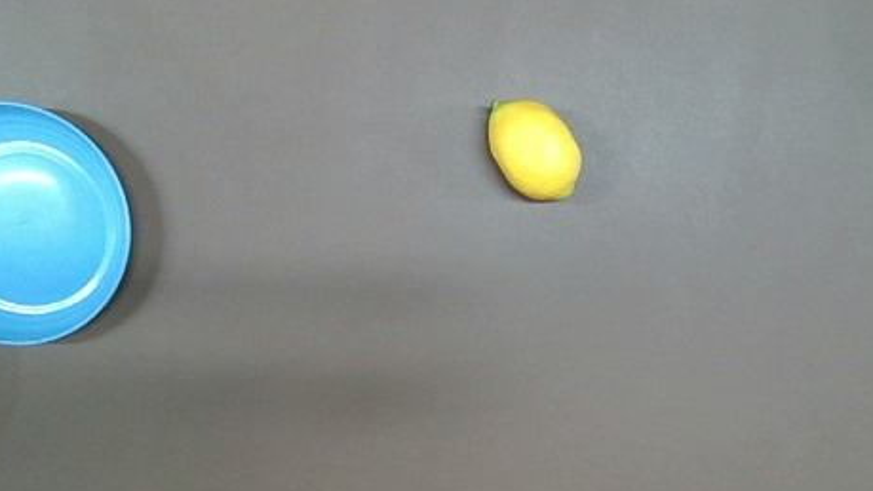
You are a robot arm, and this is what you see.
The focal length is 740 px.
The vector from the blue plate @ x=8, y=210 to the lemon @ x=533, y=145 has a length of 17.1 in.
